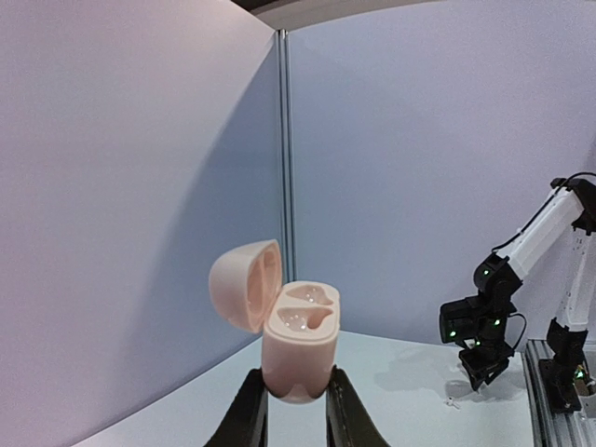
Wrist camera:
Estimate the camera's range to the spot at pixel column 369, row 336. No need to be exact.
0.83 m
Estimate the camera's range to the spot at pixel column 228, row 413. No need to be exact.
0.07 m
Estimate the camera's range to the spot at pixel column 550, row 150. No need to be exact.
0.60 m
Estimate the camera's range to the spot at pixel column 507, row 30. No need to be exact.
0.60 m
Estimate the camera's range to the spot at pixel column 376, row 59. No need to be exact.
0.79 m
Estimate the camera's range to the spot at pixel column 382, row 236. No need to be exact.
0.86 m
